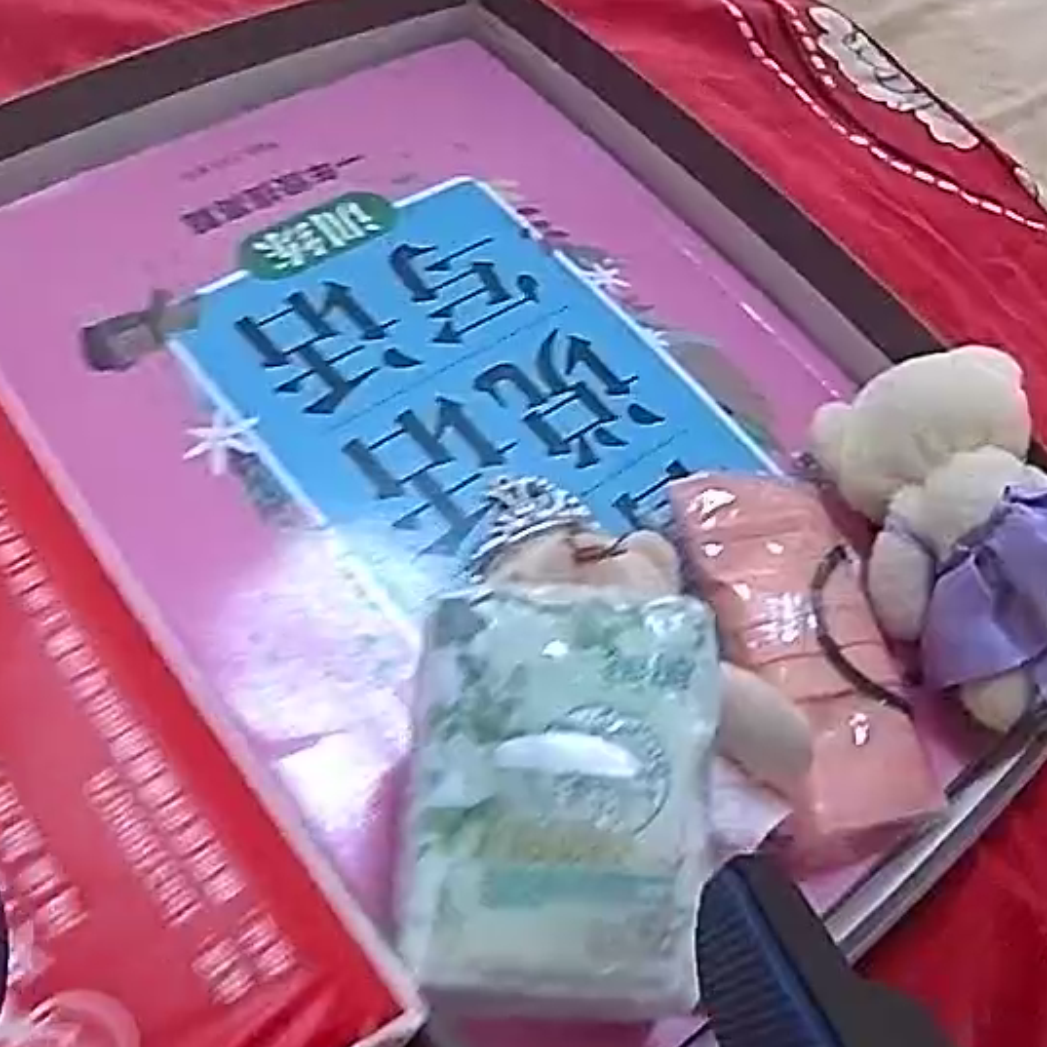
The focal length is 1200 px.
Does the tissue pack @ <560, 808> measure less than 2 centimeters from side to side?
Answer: no
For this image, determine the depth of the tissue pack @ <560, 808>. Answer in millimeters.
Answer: 199
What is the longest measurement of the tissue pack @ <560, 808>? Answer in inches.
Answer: 3.1
